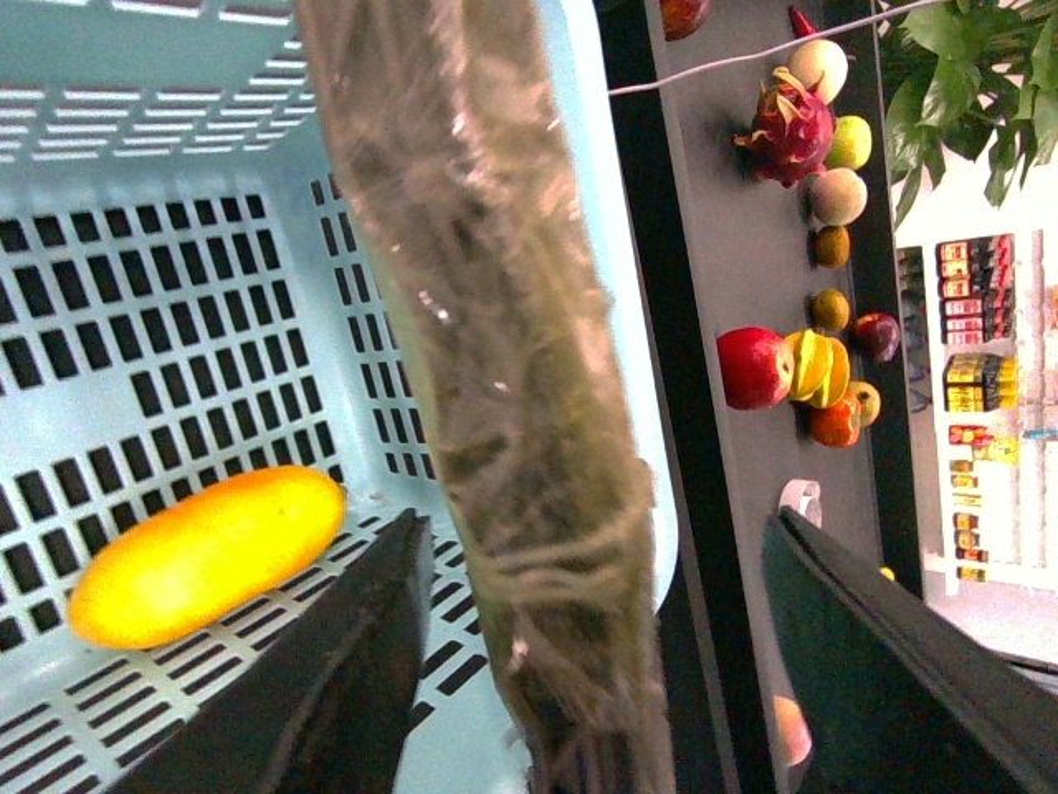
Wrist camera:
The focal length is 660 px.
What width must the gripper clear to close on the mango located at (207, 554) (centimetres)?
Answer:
approx. 5.6 centimetres
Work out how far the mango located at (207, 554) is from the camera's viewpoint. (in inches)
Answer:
approx. 11.3 inches
